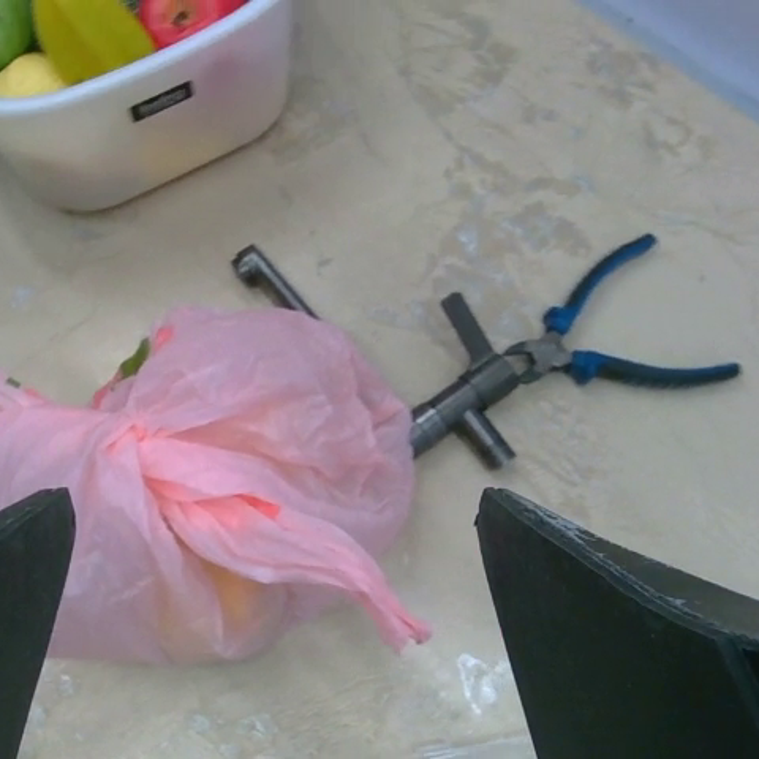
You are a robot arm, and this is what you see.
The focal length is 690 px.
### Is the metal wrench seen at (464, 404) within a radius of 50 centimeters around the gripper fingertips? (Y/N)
Y

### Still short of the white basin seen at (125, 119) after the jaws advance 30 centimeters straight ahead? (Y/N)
Y

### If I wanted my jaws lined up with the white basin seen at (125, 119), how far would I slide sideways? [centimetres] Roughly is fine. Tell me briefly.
Looks like 10 centimeters left.

